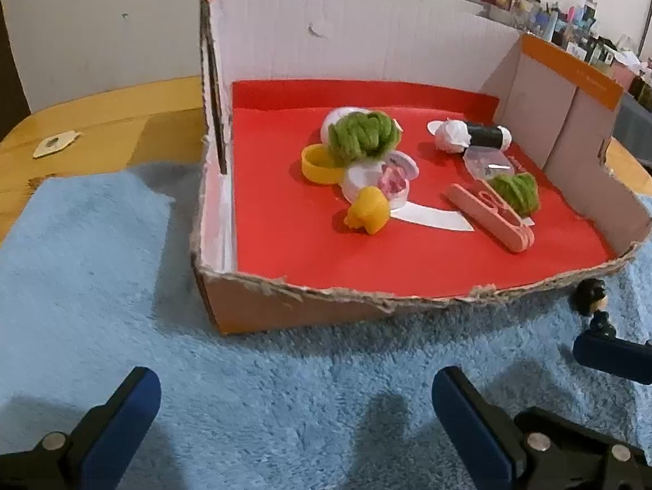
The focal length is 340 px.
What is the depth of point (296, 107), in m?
0.256
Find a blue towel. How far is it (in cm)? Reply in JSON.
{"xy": [296, 471], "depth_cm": 10.7}
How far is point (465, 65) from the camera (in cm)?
23.7
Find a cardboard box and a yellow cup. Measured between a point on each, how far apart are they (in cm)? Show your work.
Cardboard box: pixel (558, 104), depth: about 19.3 cm
Yellow cup: pixel (321, 167), depth: about 20.3 cm
Difference in the image plane: about 21.7 cm
Depth difference = 20.3 - 19.3 = 1.0 cm
Distance = sqrt(difference in the image plane^2 + depth difference^2) = sqrt(21.7^2 + 1.0^2) = 21.7 cm
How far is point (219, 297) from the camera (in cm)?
11.1
